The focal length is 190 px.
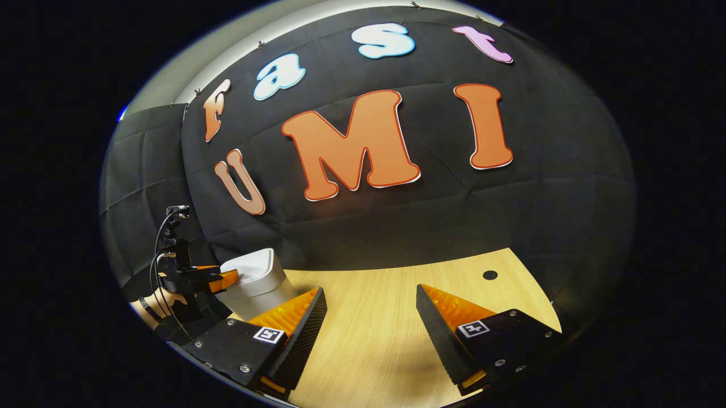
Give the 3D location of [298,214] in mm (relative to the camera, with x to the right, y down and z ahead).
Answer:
(-233, 23, 626)

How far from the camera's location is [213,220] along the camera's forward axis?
698 millimetres

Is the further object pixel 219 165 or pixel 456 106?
pixel 219 165

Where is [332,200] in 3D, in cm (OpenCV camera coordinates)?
(-10.1, -2.9, 58.6)

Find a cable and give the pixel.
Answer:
[157, 253]

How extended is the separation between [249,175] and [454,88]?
760mm

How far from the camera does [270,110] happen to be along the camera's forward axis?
47.3 cm

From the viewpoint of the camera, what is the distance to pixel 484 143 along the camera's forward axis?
0.42 meters

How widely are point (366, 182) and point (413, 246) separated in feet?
0.99

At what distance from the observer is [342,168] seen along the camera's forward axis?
0.53 metres

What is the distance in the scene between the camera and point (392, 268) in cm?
69.1

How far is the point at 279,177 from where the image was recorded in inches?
22.71

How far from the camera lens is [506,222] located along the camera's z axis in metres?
0.52

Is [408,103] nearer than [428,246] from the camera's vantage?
Yes

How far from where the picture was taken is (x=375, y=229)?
61.0cm

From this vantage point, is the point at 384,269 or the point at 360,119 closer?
the point at 360,119

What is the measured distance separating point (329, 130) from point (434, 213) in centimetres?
42.8

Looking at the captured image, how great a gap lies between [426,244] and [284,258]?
597 mm
